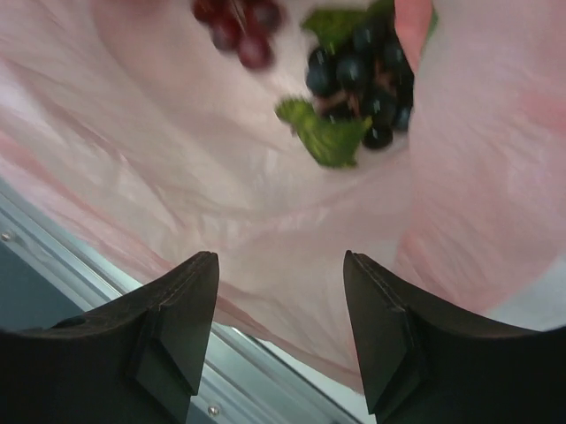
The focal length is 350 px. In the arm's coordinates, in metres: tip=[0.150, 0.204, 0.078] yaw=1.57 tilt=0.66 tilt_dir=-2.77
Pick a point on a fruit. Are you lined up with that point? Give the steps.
Fruit: pixel (254, 49)
Where the gripper would land if lowered vertically: (312, 207)
Offset right in the image ≈ -0.034 m
Offset up in the image ≈ 0.097 m
Image right, in the arm's axes = (cos(yaw), sin(yaw)) = (cos(1.57), sin(1.57)) = (0.001, 1.000)
Image up, in the arm's axes = (-sin(yaw), cos(yaw)) = (-1.000, 0.001)
Move = offset right * image right + offset up * image up = -0.034 * (0.001, 1.000) + 0.097 * (-1.000, 0.001) = (-0.097, -0.034) m
Goal = tip + move = (0.150, 0.204) + (-0.097, -0.034) = (0.053, 0.170) m
Length of the move = sqrt((-0.097)^2 + (-0.034)^2) = 0.103 m
Lined up (within 0.02 m)? 0.103 >= 0.02, so no
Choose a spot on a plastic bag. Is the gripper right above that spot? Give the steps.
Plastic bag: pixel (140, 136)
Where the gripper would land if lowered vertically: (312, 207)
Offset right in the image ≈ -0.130 m
Offset up in the image ≈ 0.044 m
Image right, in the arm's axes = (cos(yaw), sin(yaw)) = (cos(1.57), sin(1.57)) = (0.001, 1.000)
Image up, in the arm's axes = (-sin(yaw), cos(yaw)) = (-1.000, 0.001)
Move = offset right * image right + offset up * image up = -0.130 * (0.001, 1.000) + 0.044 * (-1.000, 0.001) = (-0.044, -0.130) m
Goal = tip + move = (0.150, 0.204) + (-0.044, -0.130) = (0.106, 0.074) m
Length of the move = sqrt((-0.044)^2 + (-0.130)^2) = 0.137 m
Lined up (within 0.02 m)? 0.137 >= 0.02, so no
